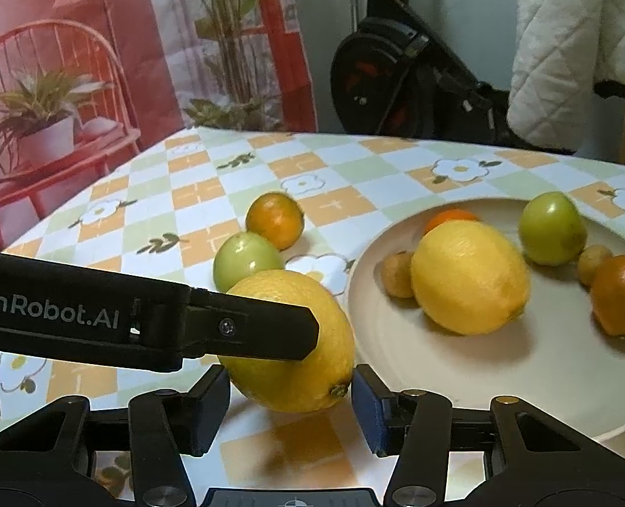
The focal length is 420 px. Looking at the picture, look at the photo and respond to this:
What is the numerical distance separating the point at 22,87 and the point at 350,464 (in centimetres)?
97.4

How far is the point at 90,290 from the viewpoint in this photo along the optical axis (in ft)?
0.24

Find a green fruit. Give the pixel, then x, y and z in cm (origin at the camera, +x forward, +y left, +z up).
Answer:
(553, 228), at (22.9, -14.7, 1.7)

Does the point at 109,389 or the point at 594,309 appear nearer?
the point at 594,309

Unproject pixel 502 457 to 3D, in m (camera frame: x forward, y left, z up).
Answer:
(0.066, -0.035, -0.037)

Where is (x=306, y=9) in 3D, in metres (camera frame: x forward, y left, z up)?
(1.400, 0.012, 0.912)

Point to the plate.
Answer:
(566,388)

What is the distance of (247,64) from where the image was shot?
40.52 inches

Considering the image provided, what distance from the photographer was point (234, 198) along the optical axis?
415mm

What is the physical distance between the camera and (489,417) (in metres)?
0.09

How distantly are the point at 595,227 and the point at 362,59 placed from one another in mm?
1173

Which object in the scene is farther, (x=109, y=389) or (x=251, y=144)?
(x=251, y=144)

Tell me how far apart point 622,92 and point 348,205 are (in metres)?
0.65

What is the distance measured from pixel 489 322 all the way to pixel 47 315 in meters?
0.18

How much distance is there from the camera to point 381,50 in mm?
1164

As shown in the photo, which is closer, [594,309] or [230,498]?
[230,498]

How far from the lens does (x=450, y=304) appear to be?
198mm

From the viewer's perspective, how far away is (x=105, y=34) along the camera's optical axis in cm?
79.1

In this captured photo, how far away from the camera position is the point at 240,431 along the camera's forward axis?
7.71 inches
